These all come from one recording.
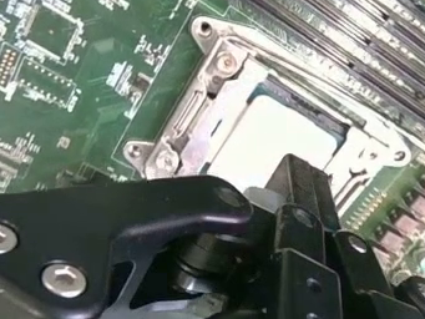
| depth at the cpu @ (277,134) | 19.5 centimetres |
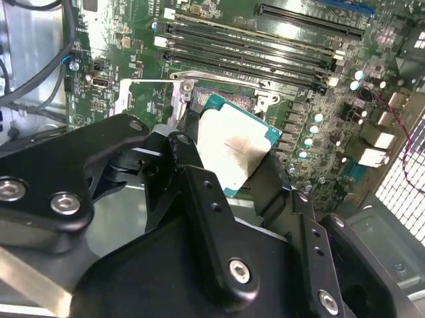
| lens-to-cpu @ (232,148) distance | 14.3 centimetres |
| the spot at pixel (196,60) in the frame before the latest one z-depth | 19.2 centimetres |
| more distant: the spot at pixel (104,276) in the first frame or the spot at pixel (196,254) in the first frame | The spot at pixel (196,254) in the first frame |
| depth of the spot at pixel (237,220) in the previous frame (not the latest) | 10.9 centimetres |
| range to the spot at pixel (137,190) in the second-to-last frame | 10.0 centimetres |
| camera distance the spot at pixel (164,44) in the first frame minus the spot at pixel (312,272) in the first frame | 9.8 centimetres |
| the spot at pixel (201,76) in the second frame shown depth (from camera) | 23.6 centimetres |
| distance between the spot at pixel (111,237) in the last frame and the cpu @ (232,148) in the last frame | 13.9 centimetres |
